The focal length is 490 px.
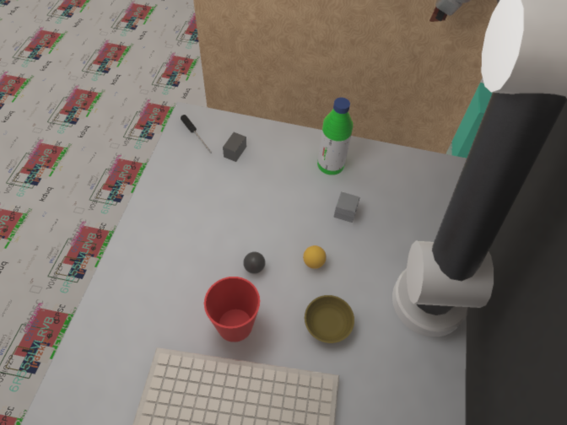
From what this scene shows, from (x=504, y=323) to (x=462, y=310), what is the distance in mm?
81

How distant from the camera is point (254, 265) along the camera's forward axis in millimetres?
875

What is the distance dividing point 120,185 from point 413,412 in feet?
5.240

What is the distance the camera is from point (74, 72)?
239.7cm

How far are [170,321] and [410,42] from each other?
78.6 cm

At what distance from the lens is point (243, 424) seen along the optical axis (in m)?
0.747

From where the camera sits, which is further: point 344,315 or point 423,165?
point 423,165

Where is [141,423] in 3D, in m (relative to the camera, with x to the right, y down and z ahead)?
(-0.211, 0.314, 0.745)

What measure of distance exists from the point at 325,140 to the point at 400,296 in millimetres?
333

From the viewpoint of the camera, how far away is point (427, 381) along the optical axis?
31.71 inches

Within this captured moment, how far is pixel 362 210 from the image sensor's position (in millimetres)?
991

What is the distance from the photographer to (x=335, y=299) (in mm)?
860

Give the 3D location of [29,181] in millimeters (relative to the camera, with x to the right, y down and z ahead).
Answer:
(-1020, -123, 2041)

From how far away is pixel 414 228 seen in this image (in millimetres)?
970

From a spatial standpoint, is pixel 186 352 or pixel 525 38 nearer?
pixel 525 38

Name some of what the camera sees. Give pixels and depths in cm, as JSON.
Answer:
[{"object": "block", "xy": [346, 207], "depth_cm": 94.6}, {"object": "screwdriver", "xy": [191, 128], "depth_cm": 107.4}, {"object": "ball", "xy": [254, 262], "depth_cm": 87.5}, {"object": "bowl", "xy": [329, 319], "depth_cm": 85.6}]

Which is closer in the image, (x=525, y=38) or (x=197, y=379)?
(x=525, y=38)

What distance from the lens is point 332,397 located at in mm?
774
